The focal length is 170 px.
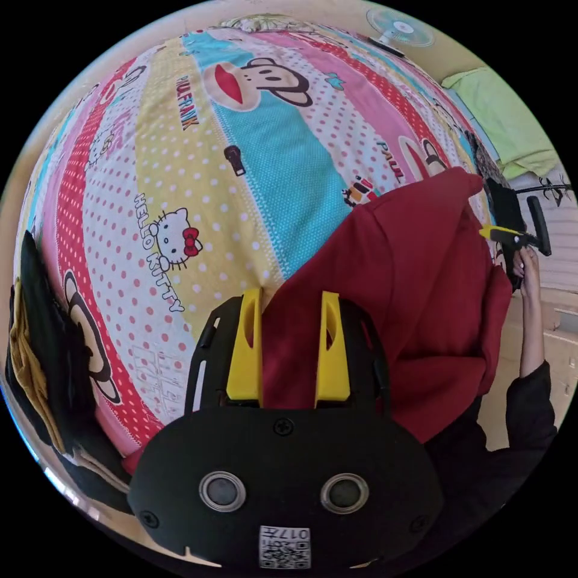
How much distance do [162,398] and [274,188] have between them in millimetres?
273

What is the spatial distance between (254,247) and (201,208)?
70 mm

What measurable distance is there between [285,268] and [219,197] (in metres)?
0.101

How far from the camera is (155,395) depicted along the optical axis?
143 mm

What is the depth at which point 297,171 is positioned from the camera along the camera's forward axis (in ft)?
0.530

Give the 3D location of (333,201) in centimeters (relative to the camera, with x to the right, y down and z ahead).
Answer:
(4.7, -10.5, 17.1)

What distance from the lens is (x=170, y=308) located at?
14.3 cm

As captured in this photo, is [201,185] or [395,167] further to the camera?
[395,167]

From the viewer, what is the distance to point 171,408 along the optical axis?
5.79 inches

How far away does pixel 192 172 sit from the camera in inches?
5.45

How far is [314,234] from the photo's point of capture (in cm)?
16.8

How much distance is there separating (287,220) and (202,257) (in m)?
0.091

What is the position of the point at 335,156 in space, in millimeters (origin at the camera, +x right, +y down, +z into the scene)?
(56, -176, 169)

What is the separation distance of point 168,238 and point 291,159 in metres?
0.160

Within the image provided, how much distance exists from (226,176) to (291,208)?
0.079m

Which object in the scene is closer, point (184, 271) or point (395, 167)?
point (184, 271)

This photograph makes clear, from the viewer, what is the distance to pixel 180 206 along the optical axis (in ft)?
0.458

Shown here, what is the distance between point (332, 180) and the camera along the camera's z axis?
17.0 cm

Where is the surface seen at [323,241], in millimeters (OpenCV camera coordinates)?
(33, -55, 168)

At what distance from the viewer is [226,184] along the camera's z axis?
0.485 ft

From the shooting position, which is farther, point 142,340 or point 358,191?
point 358,191
